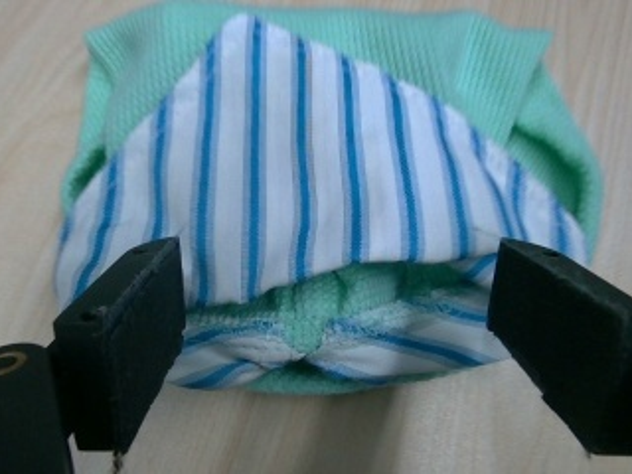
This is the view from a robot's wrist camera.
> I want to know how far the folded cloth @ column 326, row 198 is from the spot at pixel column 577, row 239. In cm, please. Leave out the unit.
6
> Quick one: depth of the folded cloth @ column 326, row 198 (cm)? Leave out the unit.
12
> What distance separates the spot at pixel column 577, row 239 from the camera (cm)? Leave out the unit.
11
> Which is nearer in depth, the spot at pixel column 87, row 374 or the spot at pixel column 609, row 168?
spot at pixel column 87, row 374
